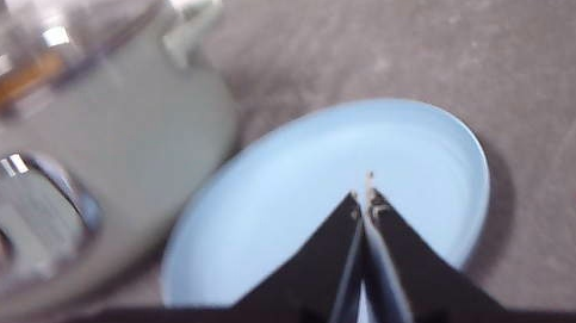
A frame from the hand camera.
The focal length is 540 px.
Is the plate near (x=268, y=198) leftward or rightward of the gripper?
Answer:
left
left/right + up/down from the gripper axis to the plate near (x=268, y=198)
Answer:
left 7 centimeters / down 13 centimeters
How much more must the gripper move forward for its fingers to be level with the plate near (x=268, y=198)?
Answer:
21 centimeters
